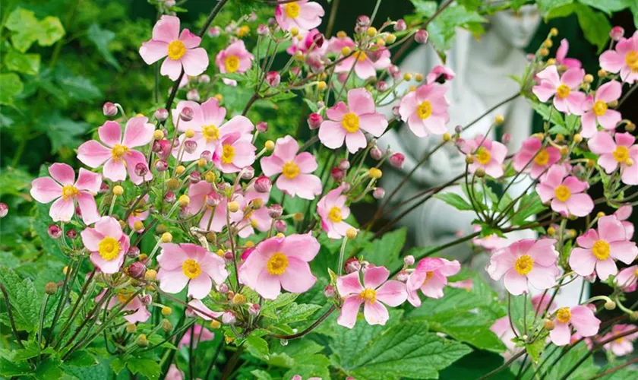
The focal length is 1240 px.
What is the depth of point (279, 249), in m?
0.960
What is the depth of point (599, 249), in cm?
104.1
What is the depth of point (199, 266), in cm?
95.9
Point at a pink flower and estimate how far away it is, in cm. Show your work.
Location: (280, 265)
Edge pixels: (243, 283), (319, 247)
Apparent size = √((319 - 243)² + (283 - 247)²) = 84 px
Physical size ≈ 6.5 cm
Depth = focal length · physical size / apparent size = 1240 · 6.5 / 84 = 96.0 cm
